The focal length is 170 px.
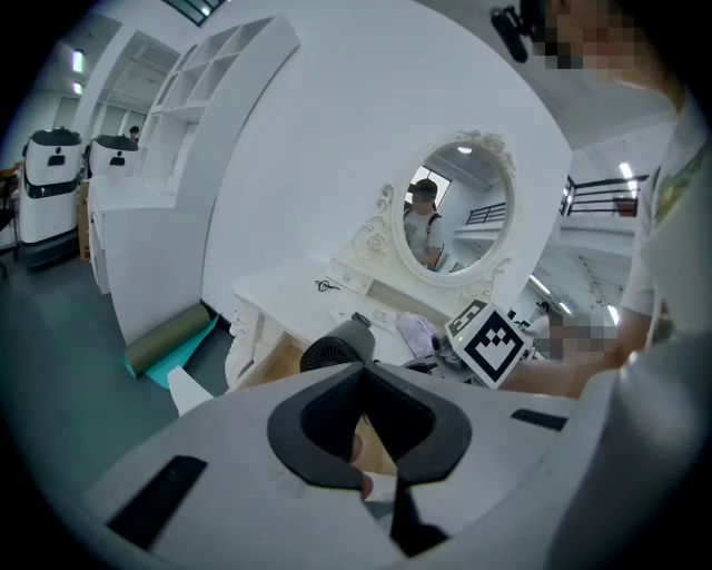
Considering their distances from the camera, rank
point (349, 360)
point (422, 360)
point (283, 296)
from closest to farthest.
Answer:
1. point (349, 360)
2. point (422, 360)
3. point (283, 296)

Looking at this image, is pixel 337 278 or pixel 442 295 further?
pixel 442 295

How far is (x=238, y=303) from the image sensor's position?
35.6cm

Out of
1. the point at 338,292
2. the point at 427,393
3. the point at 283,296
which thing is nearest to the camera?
the point at 427,393

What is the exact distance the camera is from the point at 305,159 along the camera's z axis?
630 mm

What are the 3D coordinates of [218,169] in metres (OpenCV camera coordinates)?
(-0.773, -0.632, 0.659)

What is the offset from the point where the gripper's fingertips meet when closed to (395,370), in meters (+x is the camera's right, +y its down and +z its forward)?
(0.015, 0.001, -0.012)

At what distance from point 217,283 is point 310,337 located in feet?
3.279

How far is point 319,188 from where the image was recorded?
0.656 meters

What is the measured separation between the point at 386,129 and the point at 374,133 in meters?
0.052

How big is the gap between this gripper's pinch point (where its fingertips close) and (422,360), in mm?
150

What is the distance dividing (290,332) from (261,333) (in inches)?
5.76

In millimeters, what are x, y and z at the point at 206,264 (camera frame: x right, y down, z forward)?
(-994, -126, 874)

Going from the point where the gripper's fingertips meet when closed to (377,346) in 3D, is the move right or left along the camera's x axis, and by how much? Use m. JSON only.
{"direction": "right", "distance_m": 0.037}

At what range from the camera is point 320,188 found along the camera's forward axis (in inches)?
25.78

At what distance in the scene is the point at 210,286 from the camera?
0.911 m

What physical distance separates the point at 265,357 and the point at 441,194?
82.2 centimetres

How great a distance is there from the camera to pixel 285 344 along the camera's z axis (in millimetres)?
381

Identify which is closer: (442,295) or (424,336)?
(424,336)

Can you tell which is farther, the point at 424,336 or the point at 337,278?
the point at 337,278

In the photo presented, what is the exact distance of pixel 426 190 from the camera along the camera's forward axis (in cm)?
61.5

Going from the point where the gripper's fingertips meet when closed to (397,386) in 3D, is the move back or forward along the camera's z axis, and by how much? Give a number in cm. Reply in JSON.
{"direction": "back", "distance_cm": 3.5}

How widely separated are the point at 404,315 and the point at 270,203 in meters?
0.769

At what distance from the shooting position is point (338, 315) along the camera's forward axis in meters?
0.397

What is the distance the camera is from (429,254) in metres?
0.694

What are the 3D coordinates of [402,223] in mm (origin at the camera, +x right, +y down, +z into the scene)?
(172, -238, 627)

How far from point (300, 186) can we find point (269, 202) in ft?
0.590
